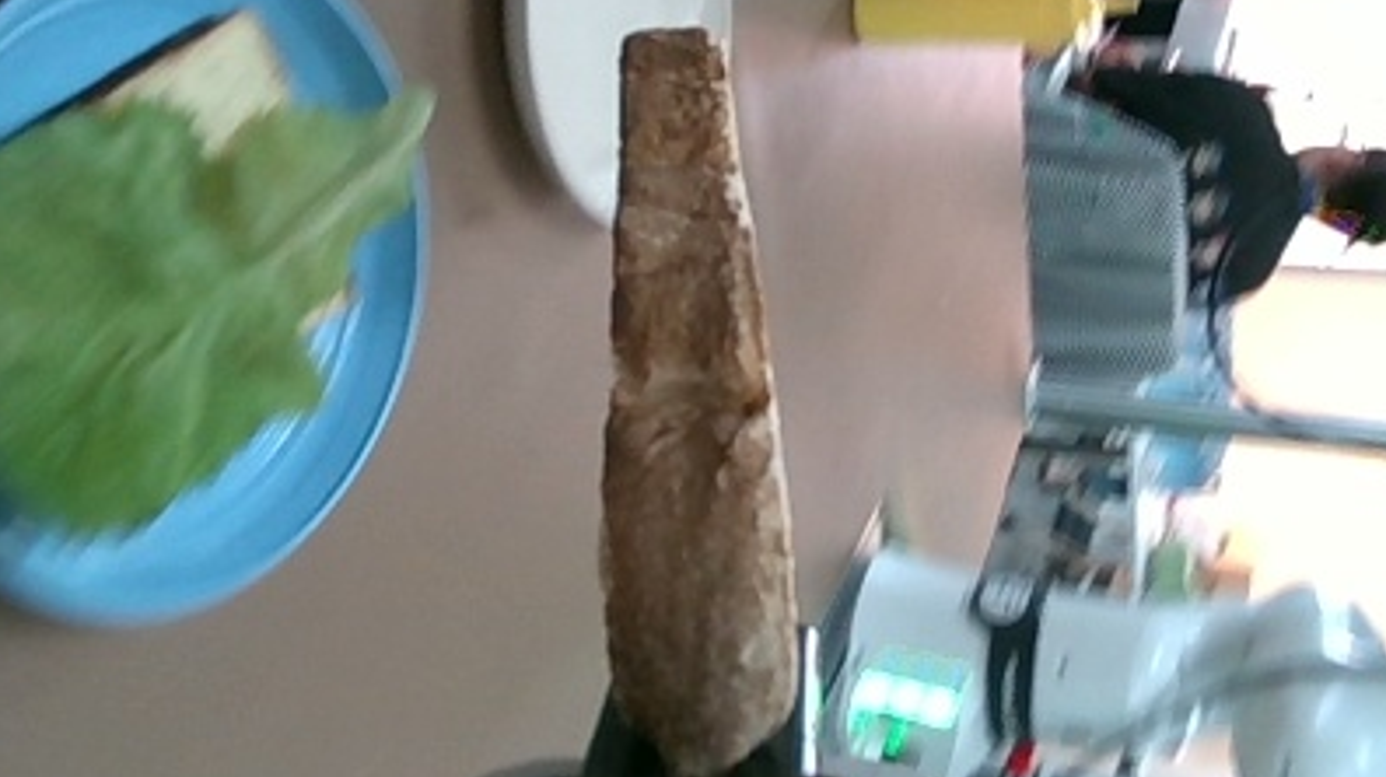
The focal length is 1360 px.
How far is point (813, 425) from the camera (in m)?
0.966
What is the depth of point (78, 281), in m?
0.342
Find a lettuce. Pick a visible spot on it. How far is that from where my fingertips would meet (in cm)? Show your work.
Where the fingertips would meet: at (720, 705), depth ≈ 16.4 cm
Lettuce: at (131, 281), depth ≈ 35.4 cm
Ahead = object depth - fingertip depth = 35.4 - 16.4 = 19.0 cm
Right of the fingertips ≈ -16.6 cm
Down from the fingertips ≈ -3.9 cm
Total distance = √(ahead² + right² + down²) = √(19.0² + (-16.6)² + (-3.9)²) = 25.5 cm
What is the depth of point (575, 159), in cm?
61.8
